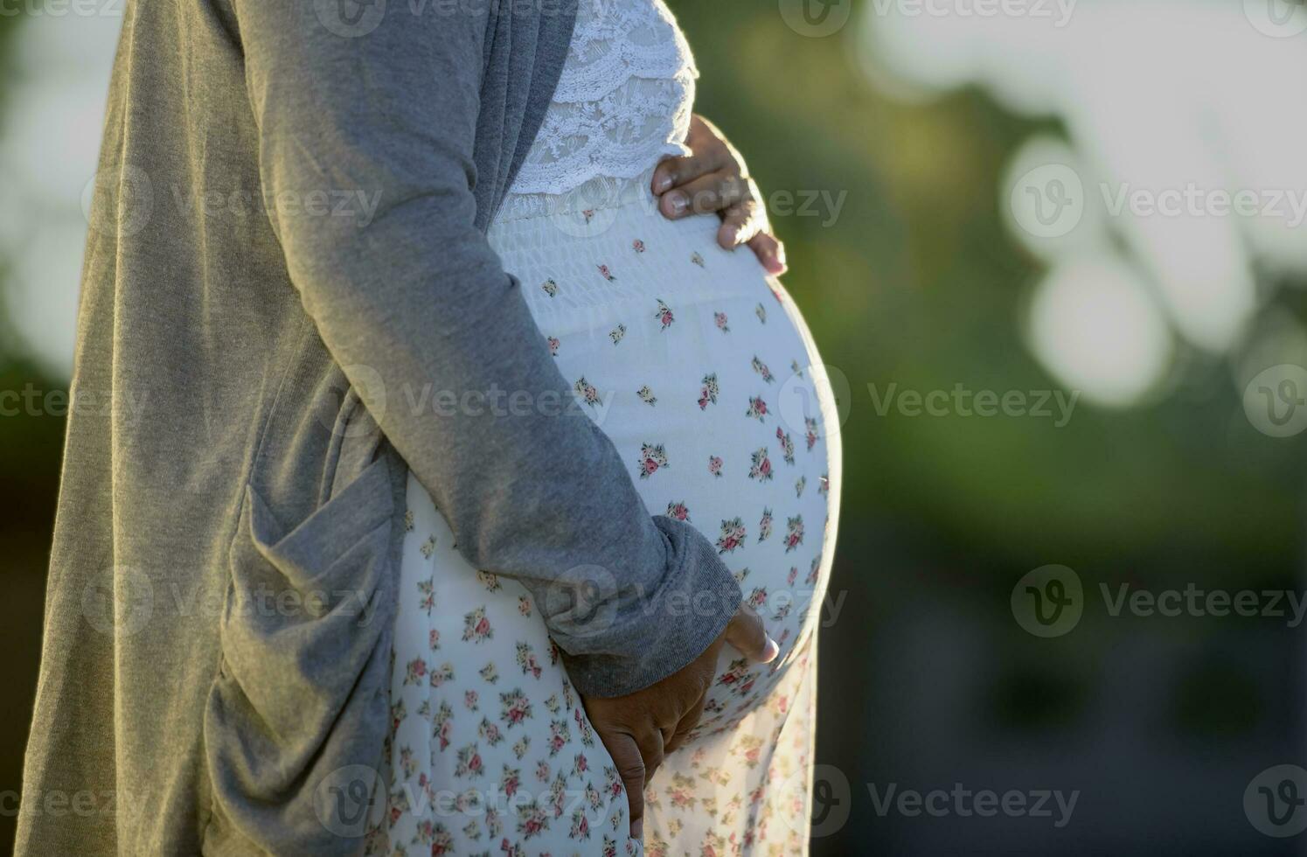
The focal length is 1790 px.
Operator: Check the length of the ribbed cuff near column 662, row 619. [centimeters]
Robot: 9.8 cm.
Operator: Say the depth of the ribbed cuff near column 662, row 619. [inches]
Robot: 36.1 in.
